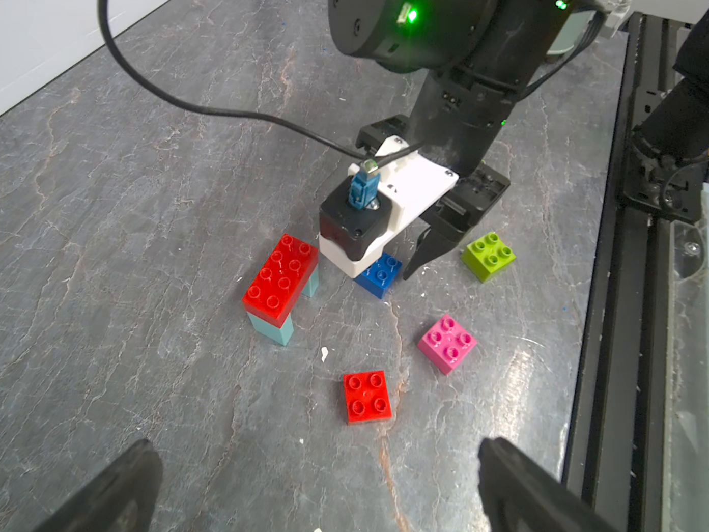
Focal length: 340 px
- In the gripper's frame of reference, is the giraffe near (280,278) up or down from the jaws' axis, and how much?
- 1.7 inches down.
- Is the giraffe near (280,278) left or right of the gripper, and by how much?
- 1.2 inches left.
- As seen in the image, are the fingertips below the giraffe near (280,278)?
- Yes.
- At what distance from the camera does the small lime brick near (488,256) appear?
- 12.1 inches.
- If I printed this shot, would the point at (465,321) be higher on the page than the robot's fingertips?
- Yes.
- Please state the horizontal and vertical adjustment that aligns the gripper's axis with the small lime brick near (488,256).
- 6.0 inches right and 1.9 inches down.
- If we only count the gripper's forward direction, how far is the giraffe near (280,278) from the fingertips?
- 6.5 inches.
